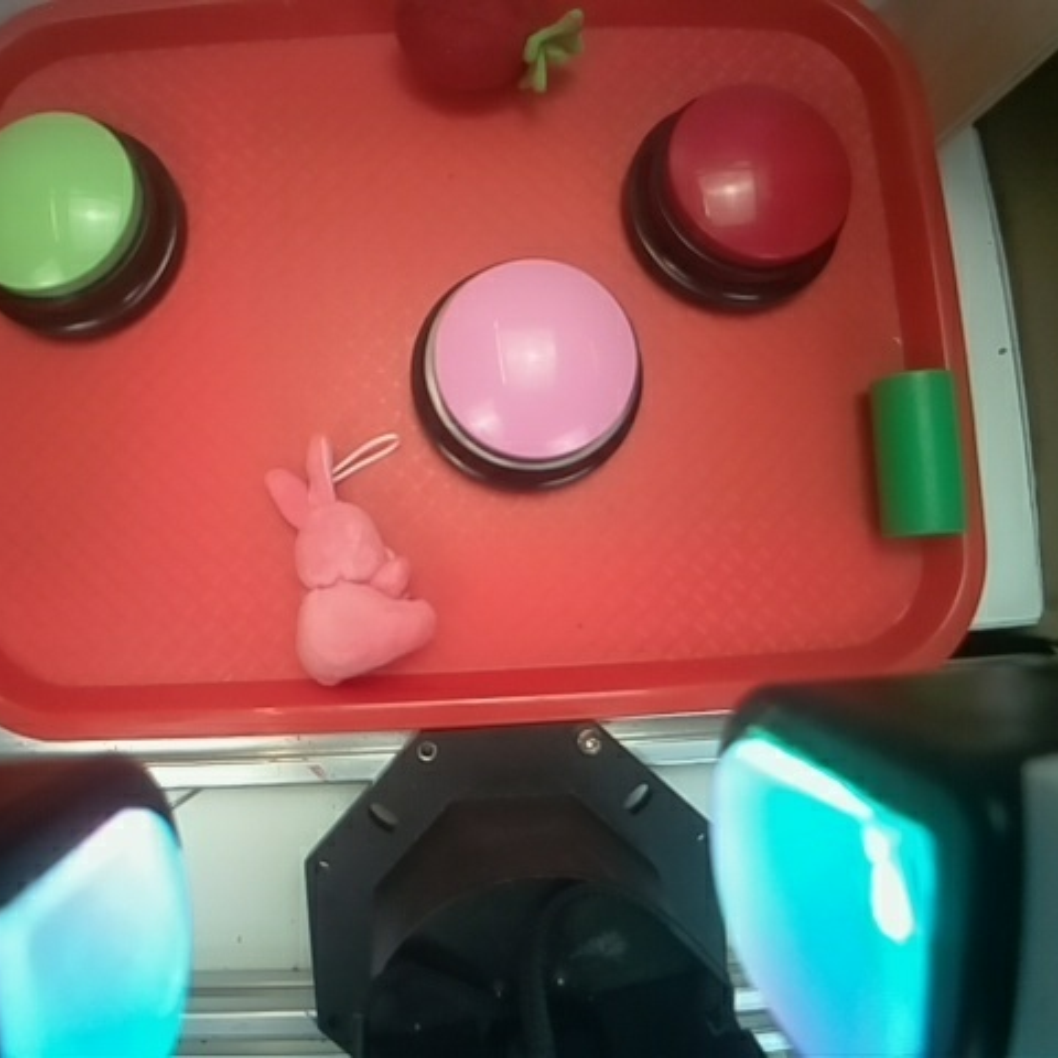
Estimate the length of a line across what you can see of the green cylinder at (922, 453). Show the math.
Physical size ≈ 3.0 cm
Edges: (876, 457), (960, 451)
Apparent size = √((960 - 876)² + (457 - 451)²) = 84 px
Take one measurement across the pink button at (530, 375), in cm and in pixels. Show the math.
Physical size ≈ 8.2 cm
Edges: (530, 258), (530, 483)
Apparent size = 483 - 258 = 225 px
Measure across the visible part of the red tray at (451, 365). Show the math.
Physical size ≈ 25.2 cm
Edges: (451, 104), (451, 724)
Apparent size = 724 - 104 = 620 px
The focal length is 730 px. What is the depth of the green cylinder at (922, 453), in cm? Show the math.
Depth = focal length × physical size / apparent size = 730 × 3.0 / 84 = 26.1 cm
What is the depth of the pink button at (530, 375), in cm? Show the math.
Depth = focal length × physical size / apparent size = 730 × 8.2 / 225 = 26.6 cm
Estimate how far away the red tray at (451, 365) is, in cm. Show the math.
Depth = focal length × physical size / apparent size = 730 × 25.2 / 620 = 29.7 cm
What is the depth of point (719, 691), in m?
0.277
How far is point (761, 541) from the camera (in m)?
0.286
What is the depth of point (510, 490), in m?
0.288
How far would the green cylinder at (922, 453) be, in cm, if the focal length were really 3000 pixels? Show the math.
Depth = focal length × physical size / apparent size = 3000 × 3.0 / 84 = 107.1 cm
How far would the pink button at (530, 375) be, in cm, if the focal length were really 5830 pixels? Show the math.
Depth = focal length × physical size / apparent size = 5830 × 8.2 / 225 = 212.5 cm
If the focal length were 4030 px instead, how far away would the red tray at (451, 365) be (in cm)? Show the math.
Depth = focal length × physical size / apparent size = 4030 × 25.2 / 620 = 163.8 cm
